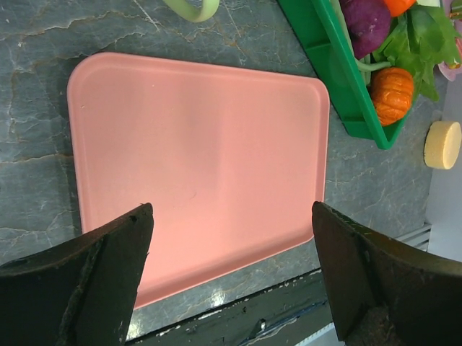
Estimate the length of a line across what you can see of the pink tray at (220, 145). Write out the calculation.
True size: about 22.2 cm
Opposite edges: (186, 288), (200, 64)
Apparent size = sqrt((200 - 186)^2 + (288 - 64)^2) = 224 px
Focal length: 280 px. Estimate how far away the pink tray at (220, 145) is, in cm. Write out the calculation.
Depth = focal length * true size / apparent size = 280 * 22.2 / 224 = 27.8 cm
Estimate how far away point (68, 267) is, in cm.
7.5
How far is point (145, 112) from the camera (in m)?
0.244
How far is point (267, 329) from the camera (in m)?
0.393
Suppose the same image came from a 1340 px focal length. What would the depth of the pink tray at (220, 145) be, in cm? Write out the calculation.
Depth = focal length * true size / apparent size = 1340 * 22.2 / 224 = 132.8 cm
